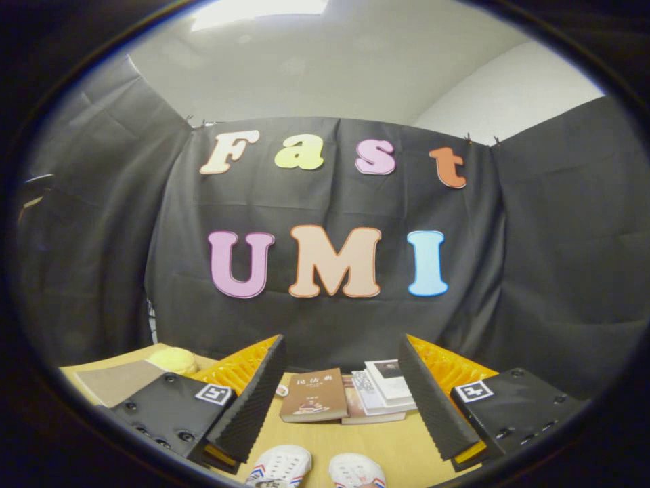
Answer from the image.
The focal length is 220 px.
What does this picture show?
It shows a fisheye view past two gripper fingers of a wooden surface with books and white shoes, in front of a black curtain with colourful letters on it.

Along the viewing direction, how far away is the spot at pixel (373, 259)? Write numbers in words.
nine hundred ten millimetres

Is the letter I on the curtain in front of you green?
No, it's light blue.

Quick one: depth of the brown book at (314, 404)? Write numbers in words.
four hundred six millimetres

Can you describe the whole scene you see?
Your gripper's black and orange fingers reach in over a light wooden surface holding some books, a pair of white shoes and a yellow object. Behind it, black cloth hangs on all sides with large colourful letters fixed to the middle, and a pale ceiling with a bright light is above.

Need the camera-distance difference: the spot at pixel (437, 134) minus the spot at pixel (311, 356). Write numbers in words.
two hundred nine millimetres

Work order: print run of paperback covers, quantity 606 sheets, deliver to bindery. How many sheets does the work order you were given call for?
The work order calls for 606 sheets.

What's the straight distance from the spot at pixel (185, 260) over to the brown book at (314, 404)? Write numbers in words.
eight hundred ninety-four millimetres

